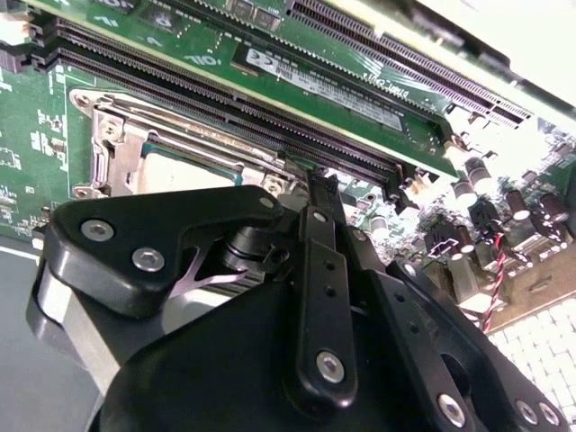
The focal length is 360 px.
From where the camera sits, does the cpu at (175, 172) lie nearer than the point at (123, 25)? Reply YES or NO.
NO
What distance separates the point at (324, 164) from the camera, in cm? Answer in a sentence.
The camera is separated from the point at (324, 164) by 14.9 cm.
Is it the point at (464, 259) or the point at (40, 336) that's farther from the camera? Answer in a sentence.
When the point at (464, 259) and the point at (40, 336) are compared by camera distance, the farther is the point at (464, 259).
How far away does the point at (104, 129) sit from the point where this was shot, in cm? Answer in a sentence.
The estimated depth of the point at (104, 129) from the camera is 13.9 cm.
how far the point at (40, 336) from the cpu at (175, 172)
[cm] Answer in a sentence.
From the point at (40, 336) to the cpu at (175, 172) it is 8.4 cm.
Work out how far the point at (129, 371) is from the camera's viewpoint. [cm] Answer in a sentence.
Along the camera's viewing axis, the point at (129, 371) is 5.5 cm out.
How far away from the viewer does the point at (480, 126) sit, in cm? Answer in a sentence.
The picture puts the point at (480, 126) at a depth of 13.3 cm.
